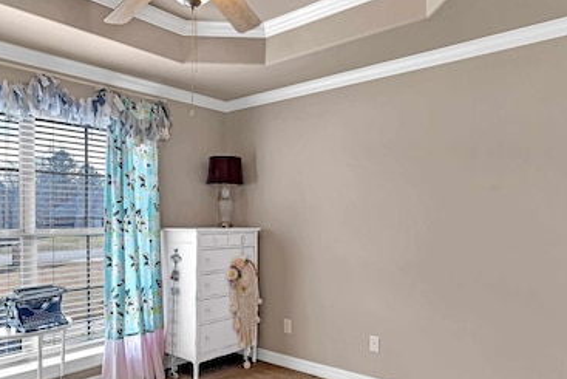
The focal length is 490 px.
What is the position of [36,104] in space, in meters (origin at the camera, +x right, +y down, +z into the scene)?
(-1.64, -0.56, 3.14)

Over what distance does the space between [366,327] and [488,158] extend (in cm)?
147

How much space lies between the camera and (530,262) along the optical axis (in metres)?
2.98

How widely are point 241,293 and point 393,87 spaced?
1970 mm

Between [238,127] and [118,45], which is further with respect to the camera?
[238,127]

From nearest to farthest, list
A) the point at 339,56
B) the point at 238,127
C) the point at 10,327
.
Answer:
the point at 10,327 → the point at 339,56 → the point at 238,127

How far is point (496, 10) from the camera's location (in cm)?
276

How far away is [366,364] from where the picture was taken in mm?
3640

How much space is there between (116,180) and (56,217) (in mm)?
497

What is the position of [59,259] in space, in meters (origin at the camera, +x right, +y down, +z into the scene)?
(-1.60, 0.50, 3.33)

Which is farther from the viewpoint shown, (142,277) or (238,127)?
(238,127)

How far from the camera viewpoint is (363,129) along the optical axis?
12.3 ft

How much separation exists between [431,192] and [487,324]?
91cm

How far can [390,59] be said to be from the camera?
11.5ft

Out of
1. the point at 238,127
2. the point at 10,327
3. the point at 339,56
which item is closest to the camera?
the point at 10,327

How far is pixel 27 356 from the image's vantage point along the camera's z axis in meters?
3.14

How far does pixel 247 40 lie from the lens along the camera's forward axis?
11.6ft

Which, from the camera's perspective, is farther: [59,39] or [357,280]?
[357,280]

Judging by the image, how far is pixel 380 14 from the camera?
2988 mm

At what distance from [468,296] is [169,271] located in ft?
7.22

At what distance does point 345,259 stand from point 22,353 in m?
2.42

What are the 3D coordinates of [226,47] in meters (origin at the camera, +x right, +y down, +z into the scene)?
(-0.42, -1.01, 3.51)

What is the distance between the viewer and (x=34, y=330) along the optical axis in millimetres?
2810
